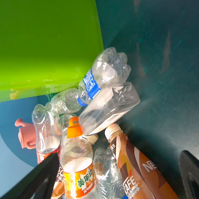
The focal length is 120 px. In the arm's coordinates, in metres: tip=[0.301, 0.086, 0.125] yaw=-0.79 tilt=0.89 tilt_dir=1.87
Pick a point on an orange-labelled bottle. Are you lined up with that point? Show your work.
Orange-labelled bottle: at (78, 175)
Spot straight below the gripper: (174, 120)
Error right in the picture ~ -0.130 m
Error up in the picture ~ -0.109 m
Picture right, in the arm's axes = (cos(yaw), sin(yaw)) = (cos(-0.79), sin(-0.79)) = (0.704, -0.710)
Picture up, in the arm's axes = (-sin(yaw), cos(yaw)) = (0.710, 0.704)
Move = error right * picture right + error up * picture up = -0.130 * (0.704, -0.710) + (-0.109) * (0.710, 0.704) = (-0.169, 0.016) m
Target = tip + move = (0.301, 0.086) + (-0.169, 0.016) = (0.132, 0.102) m
Distance to move = sqrt((-0.169)**2 + 0.016**2) = 0.170 m
Lined up (within 0.02 m)? 0.170 >= 0.02, so no
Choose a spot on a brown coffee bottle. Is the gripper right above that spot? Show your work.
Brown coffee bottle: at (138, 169)
Spot straight below the gripper: (174, 120)
Error right in the picture ~ -0.029 m
Error up in the picture ~ -0.065 m
Picture right, in the arm's axes = (cos(yaw), sin(yaw)) = (cos(-0.79), sin(-0.79)) = (0.704, -0.710)
Picture up, in the arm's axes = (-sin(yaw), cos(yaw)) = (0.710, 0.704)
Move = error right * picture right + error up * picture up = -0.029 * (0.704, -0.710) + (-0.065) * (0.710, 0.704) = (-0.067, -0.025) m
Target = tip + move = (0.301, 0.086) + (-0.067, -0.025) = (0.234, 0.061) m
Distance to move = sqrt((-0.067)**2 + (-0.025)**2) = 0.072 m
Lined up (within 0.02 m)? 0.072 >= 0.02, so no
